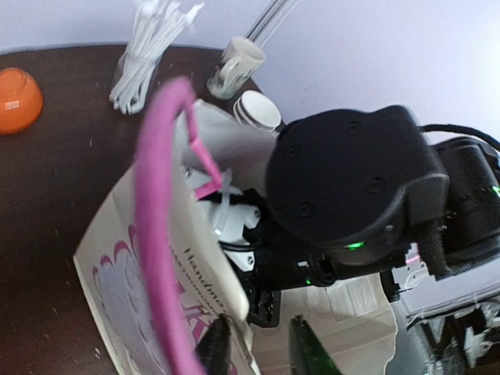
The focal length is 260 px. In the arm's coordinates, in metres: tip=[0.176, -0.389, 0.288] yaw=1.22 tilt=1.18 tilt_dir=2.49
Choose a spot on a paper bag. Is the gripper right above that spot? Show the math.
Paper bag: at (349, 314)
Going straight down, the gripper lands at: (135, 342)
Error right in the picture ≈ 0.126 m
Error up in the picture ≈ 0.025 m
Picture right, in the arm's axes = (cos(yaw), sin(yaw)) = (cos(1.22), sin(1.22)) = (0.344, 0.939)
Picture up, in the arm's axes = (-sin(yaw), cos(yaw)) = (-0.939, 0.344)
Move = error right × picture right + error up × picture up = 0.126 × (0.344, 0.939) + 0.025 × (-0.939, 0.344) = (0.020, 0.127) m
New position = tip + move = (0.176, -0.389) + (0.020, 0.127) = (0.196, -0.262) m
Distance to move = √(0.020² + 0.127²) = 0.129 m
Lined up (within 0.02 m)? 0.129 ≥ 0.02, so no
